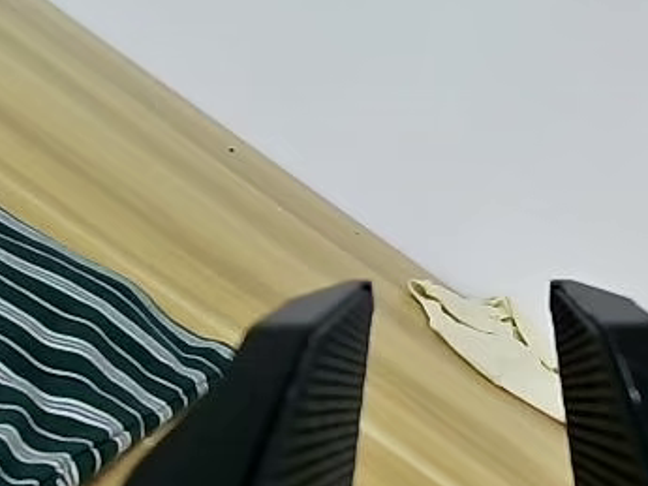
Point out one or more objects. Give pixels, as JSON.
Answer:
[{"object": "small pale scrap", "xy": [493, 344]}]

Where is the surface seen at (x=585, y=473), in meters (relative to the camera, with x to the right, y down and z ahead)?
(0.034, 0.031, 0.071)

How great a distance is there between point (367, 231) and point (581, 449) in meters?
0.595

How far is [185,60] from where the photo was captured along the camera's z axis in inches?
26.65

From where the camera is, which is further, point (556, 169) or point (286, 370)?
point (556, 169)

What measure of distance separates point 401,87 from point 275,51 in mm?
146

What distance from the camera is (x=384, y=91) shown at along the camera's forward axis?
0.626 m

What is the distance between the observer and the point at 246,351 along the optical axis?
71mm

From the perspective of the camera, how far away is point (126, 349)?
28.5 cm

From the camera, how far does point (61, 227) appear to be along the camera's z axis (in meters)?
0.354

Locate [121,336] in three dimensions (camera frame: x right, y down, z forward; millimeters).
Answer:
(-96, 45, 291)

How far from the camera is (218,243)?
44.6 centimetres

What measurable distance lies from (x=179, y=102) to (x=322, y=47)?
0.173m

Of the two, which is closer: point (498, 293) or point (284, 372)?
point (284, 372)

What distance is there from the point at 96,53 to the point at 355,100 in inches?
11.15

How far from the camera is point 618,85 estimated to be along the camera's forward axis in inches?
22.00

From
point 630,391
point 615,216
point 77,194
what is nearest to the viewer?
point 630,391

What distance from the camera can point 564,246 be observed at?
1.971ft
